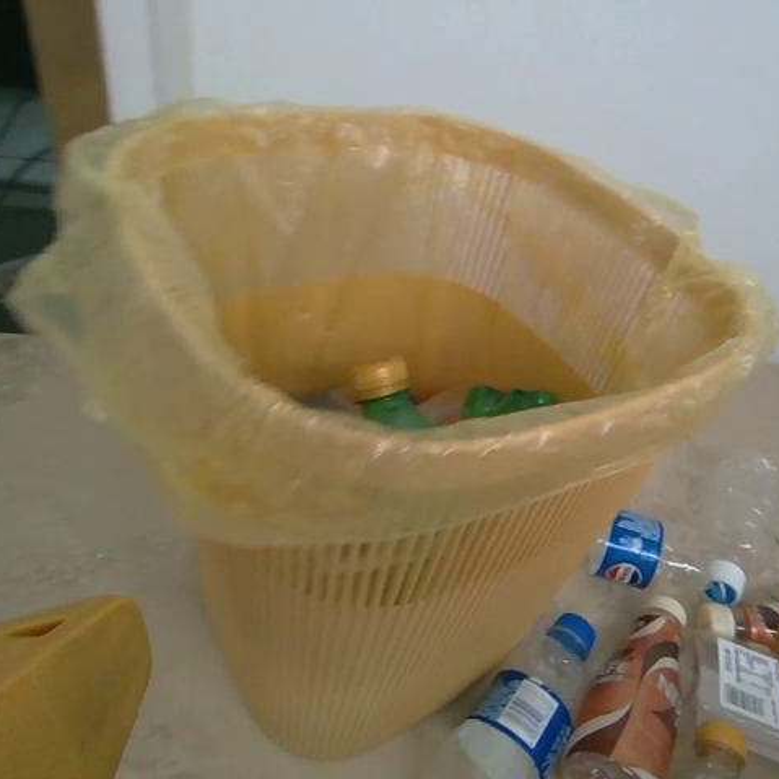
Q1. Which direction, left or right, is a sideways-moving arm going if it passes over the white label located at [529, 711] before the green bottle located at [381, 382]?
A1. left

Q2. Someone behind the camera has a finger on the green bottle located at [381, 382]. Should I tell them to slide it left or right to reach the white label located at [529, 711]?
A2. right

Q3. If you slide a sheet of paper up over the printed photo from its bottom edge, which of the white label located at [529, 711] or the green bottle located at [381, 382] gets hidden first?
A3. the white label

Q4. Moving the bin located at [251, 252] the least distance sideways to touch a side border, which border, right or left, would it touch?
A4. left

Q5. Which vertical rule-of-thirds line is the bin located at [251, 252] farther from: left or right?
A5. right

